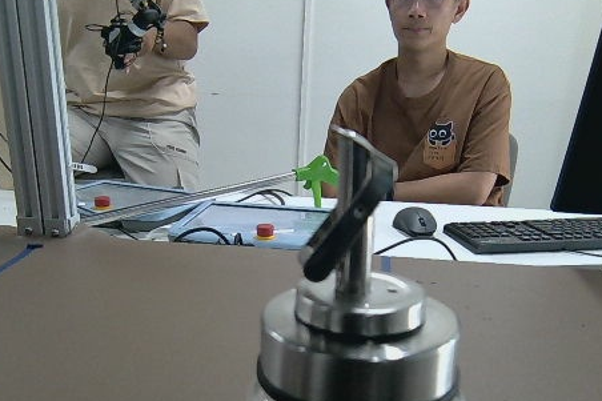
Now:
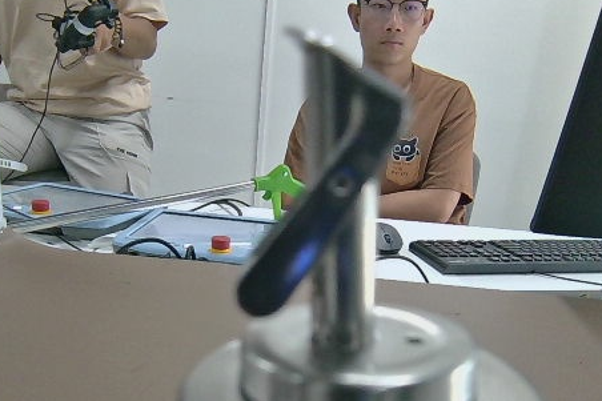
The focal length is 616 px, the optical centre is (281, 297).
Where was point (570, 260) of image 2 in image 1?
[601, 237]
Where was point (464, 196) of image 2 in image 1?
[500, 177]
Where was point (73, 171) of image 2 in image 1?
[128, 168]
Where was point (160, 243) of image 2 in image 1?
[211, 231]
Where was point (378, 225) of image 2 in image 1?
[413, 210]
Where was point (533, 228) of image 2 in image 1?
[557, 207]
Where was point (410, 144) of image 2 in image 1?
[446, 129]
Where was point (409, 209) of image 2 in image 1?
[445, 192]
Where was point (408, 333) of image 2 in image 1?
[389, 287]
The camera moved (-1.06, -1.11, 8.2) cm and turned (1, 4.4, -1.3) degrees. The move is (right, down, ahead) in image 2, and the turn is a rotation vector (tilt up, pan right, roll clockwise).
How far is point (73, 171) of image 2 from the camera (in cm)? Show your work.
Same point in image 1: (128, 168)
Lens distortion: small
With the camera's turn undone = (128, 168) rotated by (-1, -4.4, 1.3) degrees = (80, 172)
Disparity in x = 80 - 73 = 7 px, too small to triangulate
Estimated depth: about 158.1 cm
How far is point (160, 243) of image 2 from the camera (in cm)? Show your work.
Same point in image 1: (211, 231)
Lens distortion: small
With the camera's turn undone = (211, 231) rotated by (-1, -4.4, 1.3) degrees = (164, 239)
Disparity in x = 164 - 160 = 4 px, too small to triangulate
Estimated depth: about 92.3 cm
